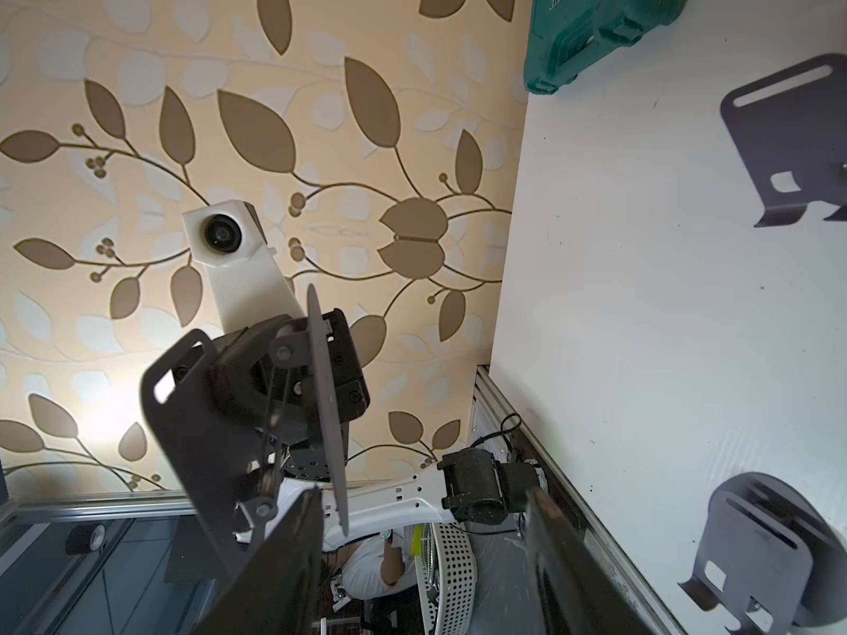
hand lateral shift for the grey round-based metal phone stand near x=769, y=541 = 22.8 centimeters to the right
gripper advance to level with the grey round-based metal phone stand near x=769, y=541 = 8.6 centimeters
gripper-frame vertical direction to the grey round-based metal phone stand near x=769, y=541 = down
